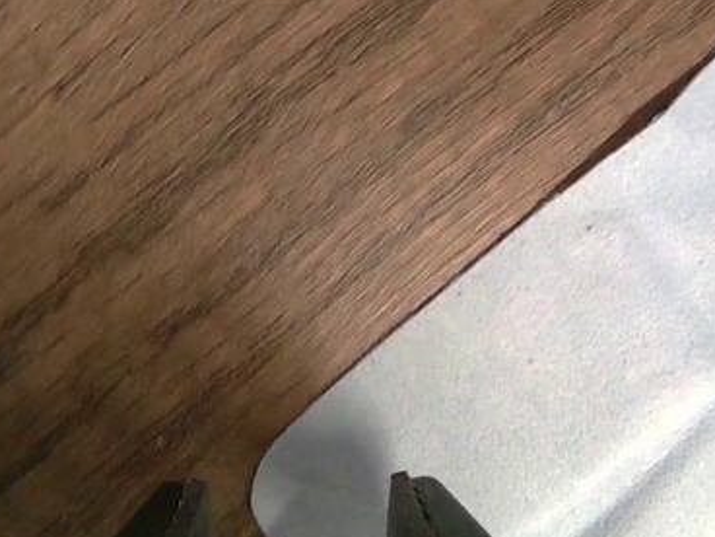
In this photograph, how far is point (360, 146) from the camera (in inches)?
3.76

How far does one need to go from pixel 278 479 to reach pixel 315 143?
0.043 m

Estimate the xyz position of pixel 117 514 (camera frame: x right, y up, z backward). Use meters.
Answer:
(-0.030, -0.031, -0.095)

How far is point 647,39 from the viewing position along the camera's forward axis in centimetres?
10.3

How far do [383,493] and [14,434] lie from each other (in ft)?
0.157

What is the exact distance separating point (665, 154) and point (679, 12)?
0.019 m

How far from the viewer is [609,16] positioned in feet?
0.332

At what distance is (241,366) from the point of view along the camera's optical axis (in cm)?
9.6

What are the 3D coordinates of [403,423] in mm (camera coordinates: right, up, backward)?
(6, -20, -102)

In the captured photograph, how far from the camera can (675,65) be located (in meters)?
0.105

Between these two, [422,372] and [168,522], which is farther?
[422,372]

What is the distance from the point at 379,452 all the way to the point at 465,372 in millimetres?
16

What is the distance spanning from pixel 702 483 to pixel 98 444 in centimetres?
8.6

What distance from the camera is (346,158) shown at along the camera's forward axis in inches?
3.75

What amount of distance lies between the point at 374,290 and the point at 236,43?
35 mm

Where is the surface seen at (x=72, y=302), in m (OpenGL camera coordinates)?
(-0.034, -0.004, -0.089)

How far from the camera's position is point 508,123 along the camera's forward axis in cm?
10.0

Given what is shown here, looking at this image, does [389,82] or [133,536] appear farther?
[389,82]

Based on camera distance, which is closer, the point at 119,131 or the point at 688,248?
the point at 119,131

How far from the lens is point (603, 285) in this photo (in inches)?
4.20

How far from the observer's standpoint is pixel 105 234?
0.089 m
